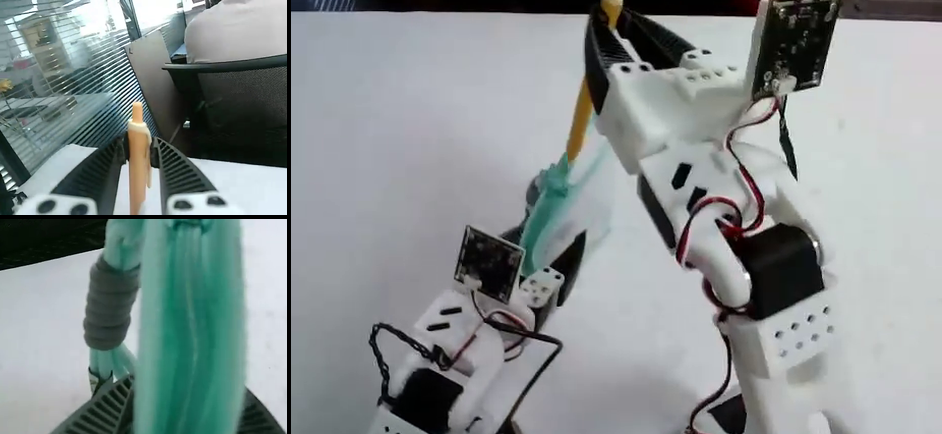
- Can you tell how far the table @ <20, 331> is from the camera, in m? No need to be exact.
- Around 0.32 m.
- Give the range difference of the surface at <63, 275> relative to the surface at <80, 346>. Answer in m. No need to be exact.
- Around 0.09 m.
- From where this photo was taken, how far away is the surface at <15, 348>, in m? No need to be exact.
- Around 0.30 m.
- i need the depth for the surface at <73, 330>
Answer in m. No need to be exact.
- Around 0.31 m.
